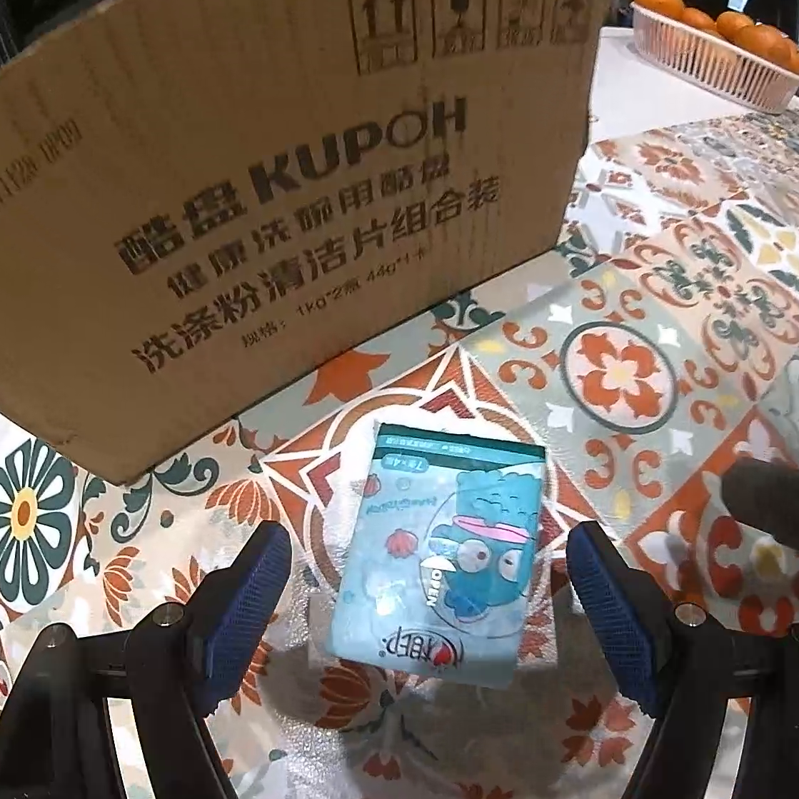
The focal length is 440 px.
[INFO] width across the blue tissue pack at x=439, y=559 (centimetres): 4.9
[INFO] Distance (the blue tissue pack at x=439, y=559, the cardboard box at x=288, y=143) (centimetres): 11.2
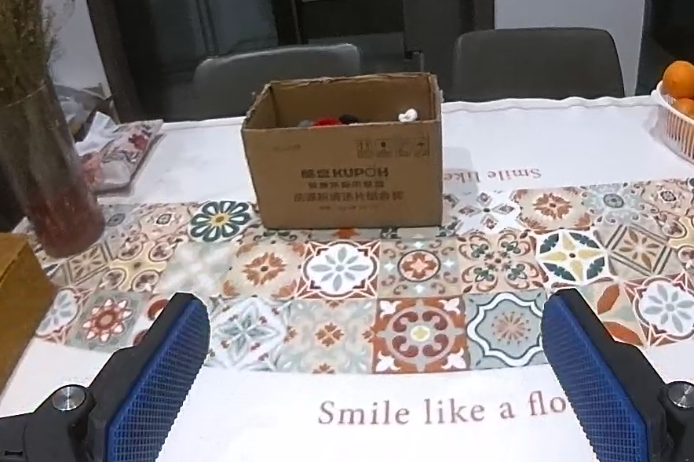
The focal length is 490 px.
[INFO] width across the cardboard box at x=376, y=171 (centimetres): 22.8
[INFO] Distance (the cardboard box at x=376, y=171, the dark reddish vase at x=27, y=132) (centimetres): 46.0
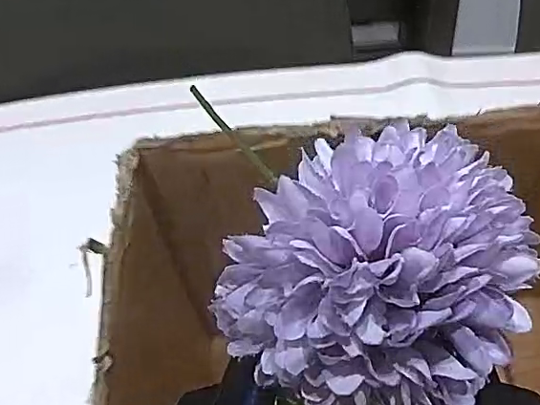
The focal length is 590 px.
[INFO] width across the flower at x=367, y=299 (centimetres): 4.7
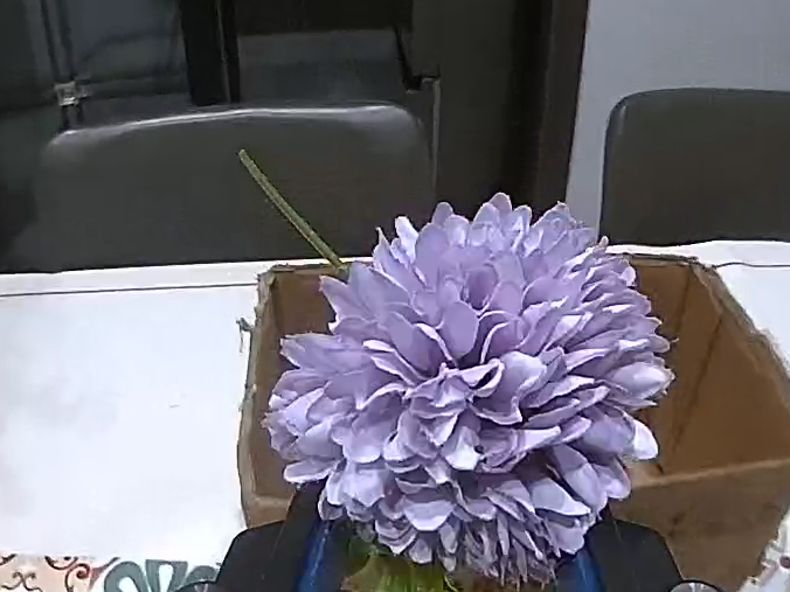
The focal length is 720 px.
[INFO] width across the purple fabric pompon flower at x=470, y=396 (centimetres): 4.6
